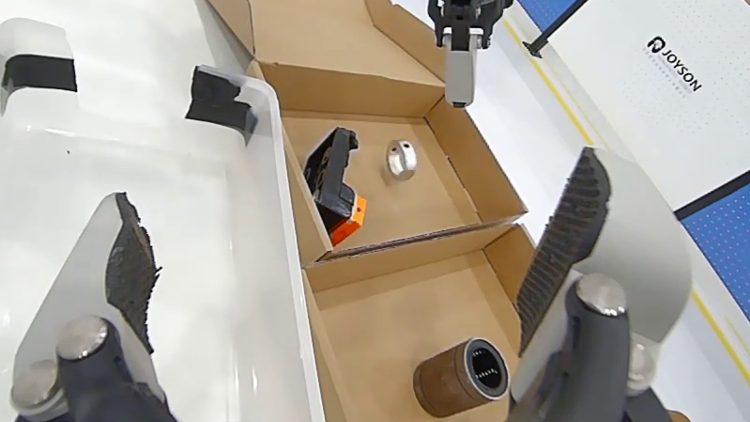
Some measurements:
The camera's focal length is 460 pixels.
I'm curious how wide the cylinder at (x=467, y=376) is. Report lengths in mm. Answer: Approximately 49 mm
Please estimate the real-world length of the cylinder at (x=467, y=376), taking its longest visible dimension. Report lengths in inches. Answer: Approximately 3.3 in
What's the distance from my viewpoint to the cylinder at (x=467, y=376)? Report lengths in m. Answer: Approximately 0.360 m
